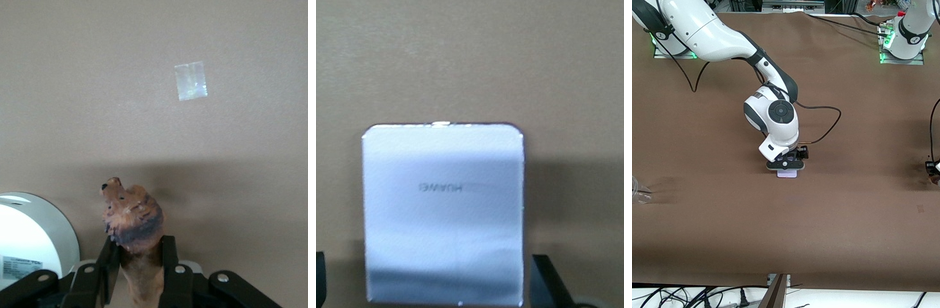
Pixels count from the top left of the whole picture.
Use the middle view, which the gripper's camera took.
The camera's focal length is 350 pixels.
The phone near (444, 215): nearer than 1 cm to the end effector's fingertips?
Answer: No.
